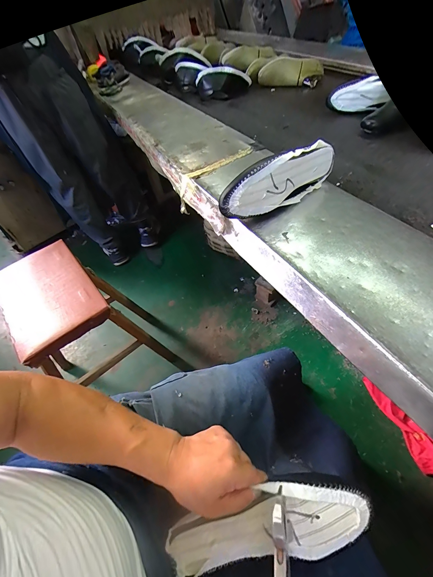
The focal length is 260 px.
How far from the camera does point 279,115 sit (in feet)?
2.994

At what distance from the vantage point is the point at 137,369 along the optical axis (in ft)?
3.462

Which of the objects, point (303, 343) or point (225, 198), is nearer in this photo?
point (225, 198)

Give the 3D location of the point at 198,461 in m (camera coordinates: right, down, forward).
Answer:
(-0.021, 0.203, 0.301)

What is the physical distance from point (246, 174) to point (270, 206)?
81 millimetres

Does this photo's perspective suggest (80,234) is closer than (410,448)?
No

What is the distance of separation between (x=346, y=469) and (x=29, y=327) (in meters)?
0.770

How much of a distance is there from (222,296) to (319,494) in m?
0.979

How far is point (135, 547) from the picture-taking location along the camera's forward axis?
0.288 meters

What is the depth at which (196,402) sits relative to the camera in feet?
1.444

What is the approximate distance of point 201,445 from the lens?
321mm

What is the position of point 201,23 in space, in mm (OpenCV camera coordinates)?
(-105, -1899, 1845)

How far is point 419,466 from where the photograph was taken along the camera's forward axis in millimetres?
774

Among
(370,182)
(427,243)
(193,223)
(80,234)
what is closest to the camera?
(427,243)

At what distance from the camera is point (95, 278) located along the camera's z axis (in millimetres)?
924

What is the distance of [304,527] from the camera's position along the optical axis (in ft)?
1.006

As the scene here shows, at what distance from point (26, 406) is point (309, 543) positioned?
0.369 metres

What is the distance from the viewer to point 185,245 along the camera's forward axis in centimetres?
148.4

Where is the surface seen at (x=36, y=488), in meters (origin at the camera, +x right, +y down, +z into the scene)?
(-0.198, 0.220, 0.283)

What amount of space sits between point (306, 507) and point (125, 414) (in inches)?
9.81

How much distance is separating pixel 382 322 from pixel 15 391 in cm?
46.2

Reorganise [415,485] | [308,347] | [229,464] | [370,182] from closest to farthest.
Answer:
[229,464], [370,182], [415,485], [308,347]
